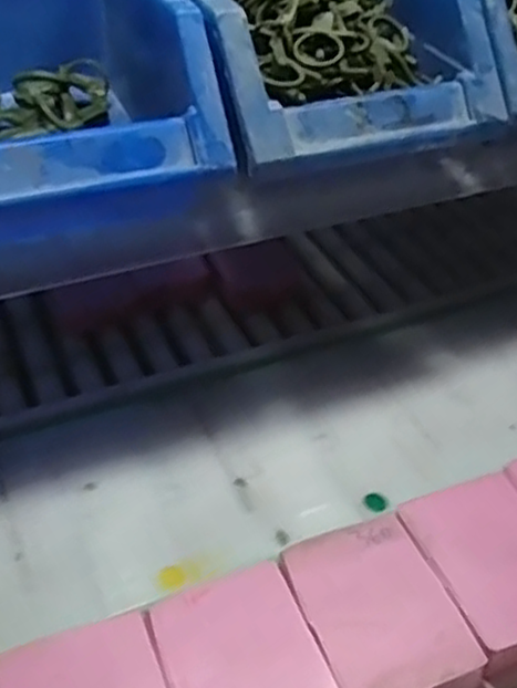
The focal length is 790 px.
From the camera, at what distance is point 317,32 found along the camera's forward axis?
0.338 m

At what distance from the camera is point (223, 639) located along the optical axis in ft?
0.937

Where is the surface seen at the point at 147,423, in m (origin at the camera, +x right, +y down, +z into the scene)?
(-0.054, 0.039, 0.386)

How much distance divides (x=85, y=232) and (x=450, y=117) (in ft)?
0.539

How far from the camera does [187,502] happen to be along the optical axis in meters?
0.349

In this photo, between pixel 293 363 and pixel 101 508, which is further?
pixel 293 363

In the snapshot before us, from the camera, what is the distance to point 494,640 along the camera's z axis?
0.285 m

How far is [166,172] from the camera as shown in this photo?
0.304 metres

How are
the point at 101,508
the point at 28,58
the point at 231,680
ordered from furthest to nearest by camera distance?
the point at 28,58 → the point at 101,508 → the point at 231,680

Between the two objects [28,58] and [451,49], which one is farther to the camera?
[28,58]

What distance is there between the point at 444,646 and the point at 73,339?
263 millimetres

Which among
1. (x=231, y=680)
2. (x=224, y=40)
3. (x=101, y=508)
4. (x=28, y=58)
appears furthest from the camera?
(x=28, y=58)

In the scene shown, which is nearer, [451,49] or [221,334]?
[451,49]

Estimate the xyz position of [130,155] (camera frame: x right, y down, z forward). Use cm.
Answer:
(-4.9, -7.2, 30.4)

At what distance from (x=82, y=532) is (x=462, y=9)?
28.1 centimetres

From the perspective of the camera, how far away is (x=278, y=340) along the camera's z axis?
0.450 meters

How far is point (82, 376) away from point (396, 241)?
0.752ft

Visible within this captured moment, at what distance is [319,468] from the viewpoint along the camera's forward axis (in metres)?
0.364

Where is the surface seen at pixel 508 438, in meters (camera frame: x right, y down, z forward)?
(0.122, 0.046, 0.380)

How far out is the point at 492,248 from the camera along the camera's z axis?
1.706 feet

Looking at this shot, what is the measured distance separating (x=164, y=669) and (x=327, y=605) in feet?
0.208

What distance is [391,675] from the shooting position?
0.899 feet
